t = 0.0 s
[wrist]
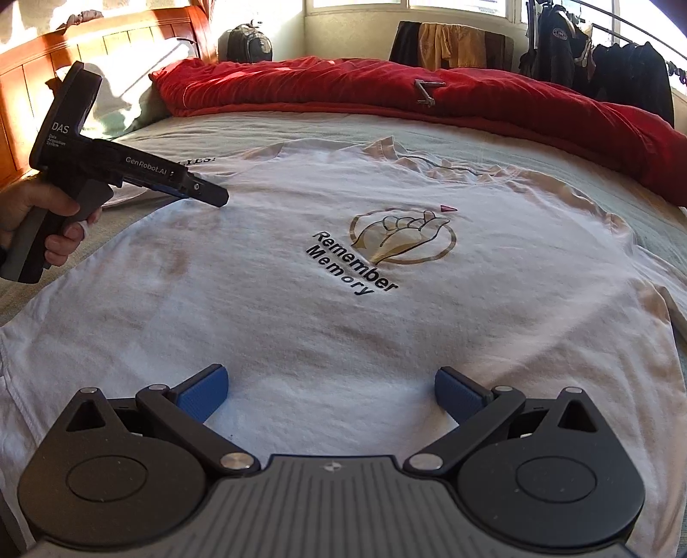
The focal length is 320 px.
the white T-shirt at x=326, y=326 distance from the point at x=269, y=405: 2.1 in
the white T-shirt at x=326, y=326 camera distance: 6.5 in
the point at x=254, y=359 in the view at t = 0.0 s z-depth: 5.9 in
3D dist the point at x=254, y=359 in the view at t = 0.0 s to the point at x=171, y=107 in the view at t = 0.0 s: 49.0 in
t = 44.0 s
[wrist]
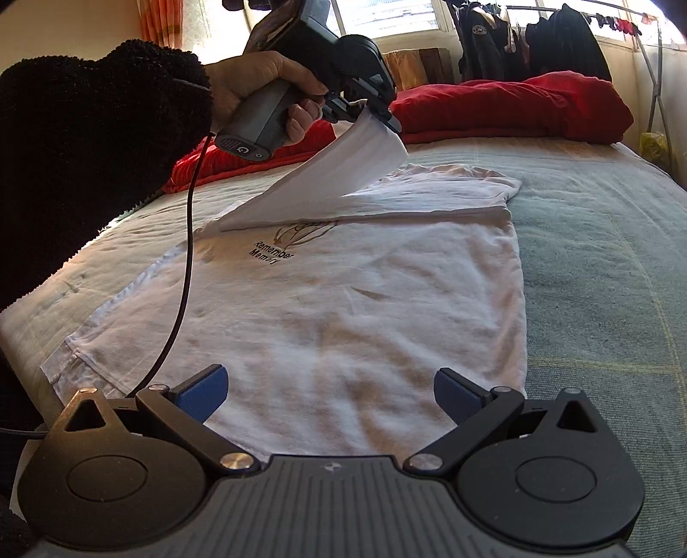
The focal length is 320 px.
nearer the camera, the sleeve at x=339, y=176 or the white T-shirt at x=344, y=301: the white T-shirt
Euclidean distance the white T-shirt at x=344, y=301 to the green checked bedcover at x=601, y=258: 9.2 in
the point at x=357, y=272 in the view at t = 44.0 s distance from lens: 10.5 in
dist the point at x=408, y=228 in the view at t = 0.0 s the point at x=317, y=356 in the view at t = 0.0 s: 5.0 in
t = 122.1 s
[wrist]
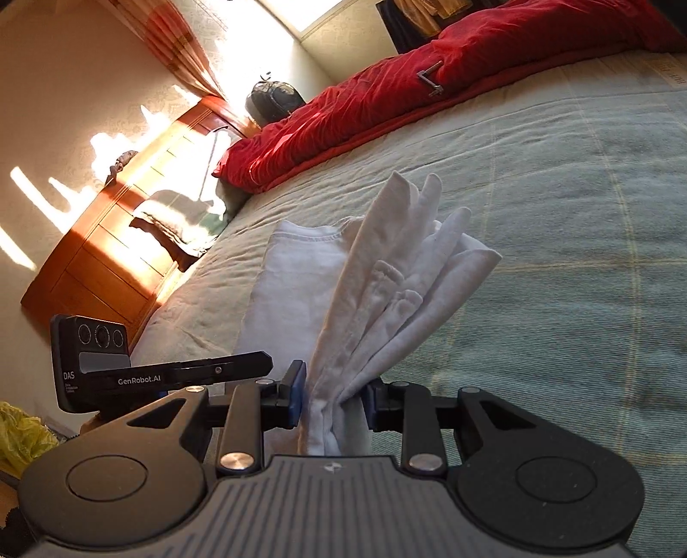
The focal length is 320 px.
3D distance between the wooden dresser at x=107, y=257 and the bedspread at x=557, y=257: 57.0 in
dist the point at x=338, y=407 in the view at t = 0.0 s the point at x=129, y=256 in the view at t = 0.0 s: 8.5 in
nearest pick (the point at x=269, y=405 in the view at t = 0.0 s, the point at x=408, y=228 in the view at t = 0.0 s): the point at x=269, y=405 in the view at t = 0.0 s
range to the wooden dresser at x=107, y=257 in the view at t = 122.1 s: 43.6 in
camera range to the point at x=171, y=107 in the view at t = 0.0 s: 37.8 in
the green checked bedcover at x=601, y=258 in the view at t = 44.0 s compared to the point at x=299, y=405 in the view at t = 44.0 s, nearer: the point at x=299, y=405 in the view at t = 44.0 s
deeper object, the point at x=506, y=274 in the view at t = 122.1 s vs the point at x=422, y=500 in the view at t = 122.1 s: the point at x=506, y=274 in the view at t = 122.1 s
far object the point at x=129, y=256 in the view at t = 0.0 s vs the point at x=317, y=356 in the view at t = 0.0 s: the point at x=129, y=256 in the view at t = 0.0 s
